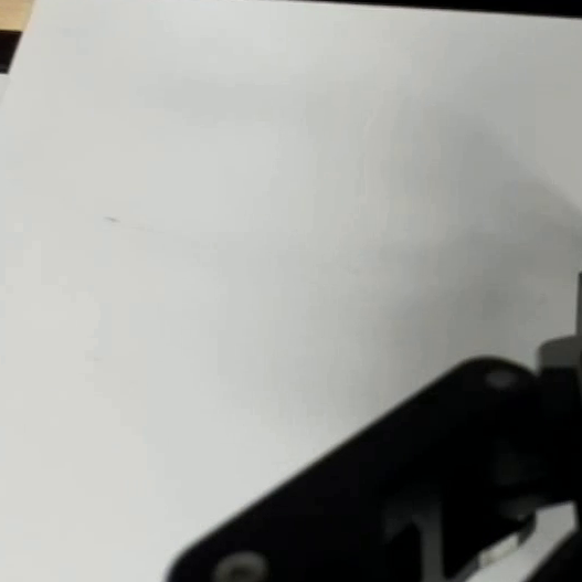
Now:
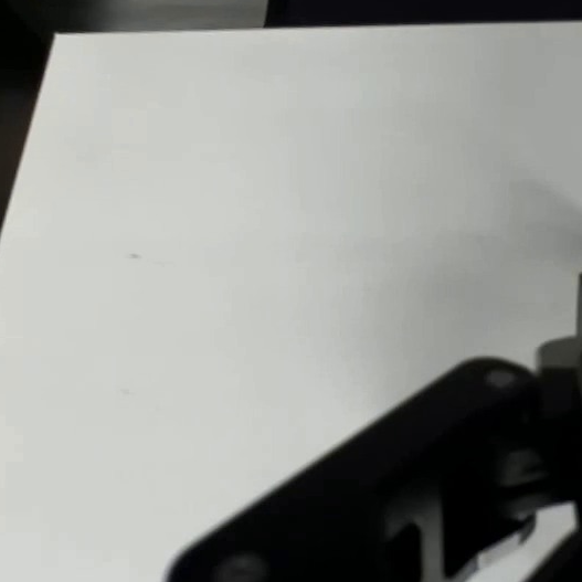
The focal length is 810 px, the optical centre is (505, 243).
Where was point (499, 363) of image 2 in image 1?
on the gripper
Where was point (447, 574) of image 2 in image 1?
on the gripper
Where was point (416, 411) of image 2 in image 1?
on the gripper
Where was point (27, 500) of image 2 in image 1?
out of view
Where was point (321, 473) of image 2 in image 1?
on the gripper
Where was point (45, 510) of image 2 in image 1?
out of view
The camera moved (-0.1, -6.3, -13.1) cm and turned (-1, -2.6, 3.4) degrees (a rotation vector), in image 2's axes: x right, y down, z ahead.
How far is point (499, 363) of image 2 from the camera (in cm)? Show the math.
Same point in image 1: it moves with the camera, so can't triangulate
Estimated depth ≈ 12.2 cm
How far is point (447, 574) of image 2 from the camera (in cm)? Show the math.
Same point in image 1: it moves with the camera, so can't triangulate
Estimated depth ≈ 10.9 cm
